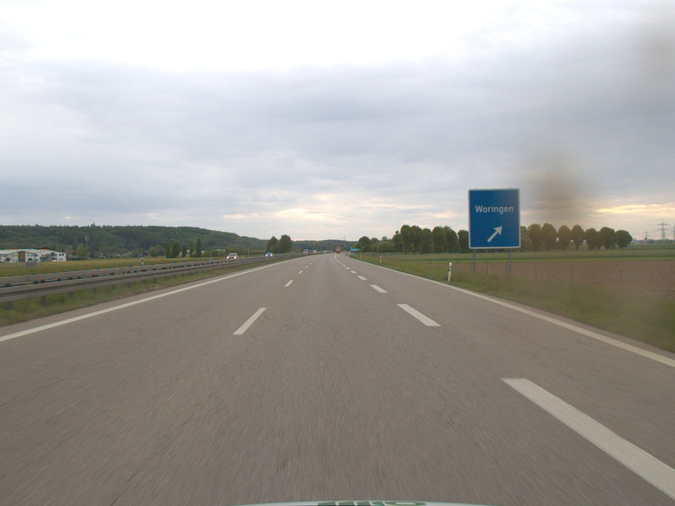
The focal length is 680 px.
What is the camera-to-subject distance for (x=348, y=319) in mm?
15617

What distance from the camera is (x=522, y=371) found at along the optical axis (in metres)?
9.04

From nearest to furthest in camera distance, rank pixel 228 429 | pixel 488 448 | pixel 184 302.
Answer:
1. pixel 488 448
2. pixel 228 429
3. pixel 184 302

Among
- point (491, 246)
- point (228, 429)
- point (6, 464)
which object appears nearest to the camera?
point (6, 464)

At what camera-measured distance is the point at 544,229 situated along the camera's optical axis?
36730 millimetres

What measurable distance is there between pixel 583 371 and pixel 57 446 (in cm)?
651

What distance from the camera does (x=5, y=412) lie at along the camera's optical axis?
21.4 feet

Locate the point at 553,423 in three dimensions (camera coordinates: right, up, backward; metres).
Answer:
(1.95, -1.47, -6.16)

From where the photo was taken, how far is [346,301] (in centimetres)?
2108

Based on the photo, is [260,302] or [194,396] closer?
[194,396]

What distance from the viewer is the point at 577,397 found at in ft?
24.1

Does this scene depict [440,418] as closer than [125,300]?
Yes

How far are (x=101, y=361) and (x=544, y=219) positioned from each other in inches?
1217

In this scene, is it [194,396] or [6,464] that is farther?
[194,396]

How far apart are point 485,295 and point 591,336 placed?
39.6 ft

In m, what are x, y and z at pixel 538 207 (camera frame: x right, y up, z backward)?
(10.92, 2.35, -36.96)

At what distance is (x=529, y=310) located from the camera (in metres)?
18.4

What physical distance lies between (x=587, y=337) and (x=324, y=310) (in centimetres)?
732

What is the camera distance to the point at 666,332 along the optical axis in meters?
12.3

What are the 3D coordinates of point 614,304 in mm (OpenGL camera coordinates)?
(6451, -1144, -15906)

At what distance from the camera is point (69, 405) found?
6.88 meters

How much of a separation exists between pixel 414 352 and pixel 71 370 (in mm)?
4941

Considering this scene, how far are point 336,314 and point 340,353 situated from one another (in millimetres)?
6597
